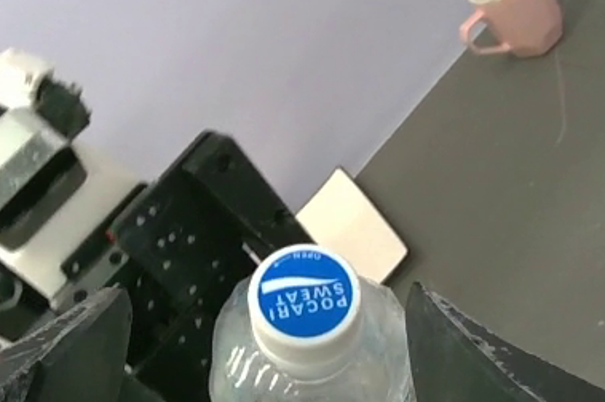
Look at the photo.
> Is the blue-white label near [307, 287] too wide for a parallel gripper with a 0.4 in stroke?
Yep.
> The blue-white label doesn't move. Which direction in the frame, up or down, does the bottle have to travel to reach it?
Up.
